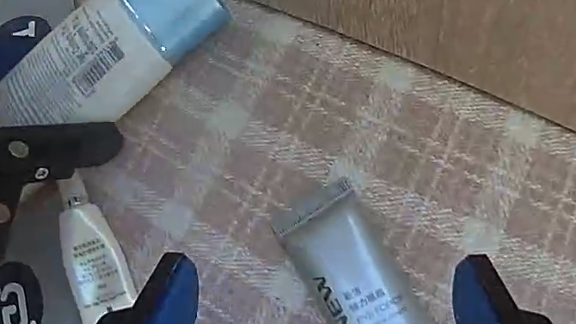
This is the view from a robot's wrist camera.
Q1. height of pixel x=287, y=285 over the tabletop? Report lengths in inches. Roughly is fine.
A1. 0 inches.

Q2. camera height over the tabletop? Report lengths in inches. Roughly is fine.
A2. 6 inches.

